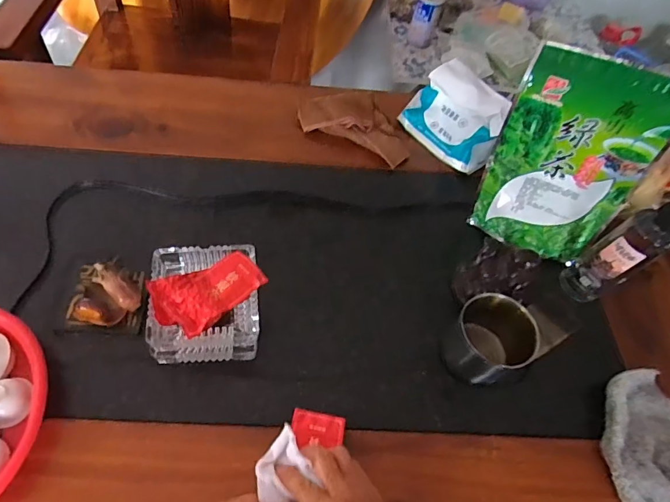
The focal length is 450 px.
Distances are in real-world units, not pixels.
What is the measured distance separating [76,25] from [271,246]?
1.45 m

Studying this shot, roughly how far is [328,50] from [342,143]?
959mm

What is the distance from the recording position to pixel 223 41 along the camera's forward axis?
1344 millimetres

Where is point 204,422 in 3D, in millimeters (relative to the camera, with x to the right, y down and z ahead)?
(-150, 195, 501)

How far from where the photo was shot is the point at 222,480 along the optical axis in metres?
0.46

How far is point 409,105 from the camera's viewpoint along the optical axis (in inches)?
30.05

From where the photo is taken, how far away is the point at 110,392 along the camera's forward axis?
494 millimetres

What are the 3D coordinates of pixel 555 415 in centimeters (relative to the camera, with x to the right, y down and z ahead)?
(25.8, 19.4, 55.2)

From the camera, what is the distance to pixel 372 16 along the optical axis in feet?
5.14

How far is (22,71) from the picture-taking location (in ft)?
2.51

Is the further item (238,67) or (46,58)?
(238,67)

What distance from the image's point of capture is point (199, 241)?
62.7cm

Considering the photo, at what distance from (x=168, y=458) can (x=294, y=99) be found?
57.5 cm

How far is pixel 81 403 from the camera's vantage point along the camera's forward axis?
1.587 feet

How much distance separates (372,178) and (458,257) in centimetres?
17.8

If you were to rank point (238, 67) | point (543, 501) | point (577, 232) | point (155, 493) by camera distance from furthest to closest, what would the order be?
point (238, 67)
point (577, 232)
point (543, 501)
point (155, 493)

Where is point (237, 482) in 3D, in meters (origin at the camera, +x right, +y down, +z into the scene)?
(-0.101, 0.238, 0.456)

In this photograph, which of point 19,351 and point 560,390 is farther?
point 560,390

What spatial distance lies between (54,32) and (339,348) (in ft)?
5.37

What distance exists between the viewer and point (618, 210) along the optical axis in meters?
0.60

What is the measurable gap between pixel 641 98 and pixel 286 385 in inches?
20.19

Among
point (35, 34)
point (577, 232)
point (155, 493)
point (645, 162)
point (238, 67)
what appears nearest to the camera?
point (155, 493)

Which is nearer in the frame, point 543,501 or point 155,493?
point 155,493
